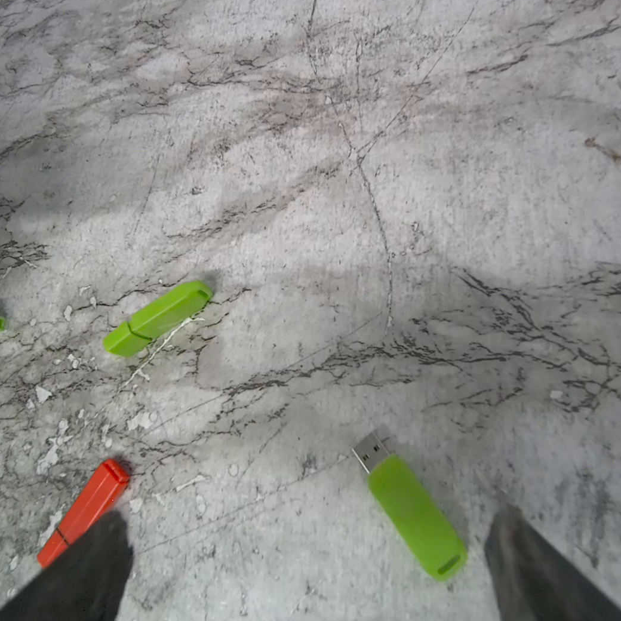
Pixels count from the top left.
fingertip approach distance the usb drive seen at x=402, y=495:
5 centimeters
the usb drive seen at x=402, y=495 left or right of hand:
Right
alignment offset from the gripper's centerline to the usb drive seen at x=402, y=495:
4 centimeters to the right / 5 centimeters down
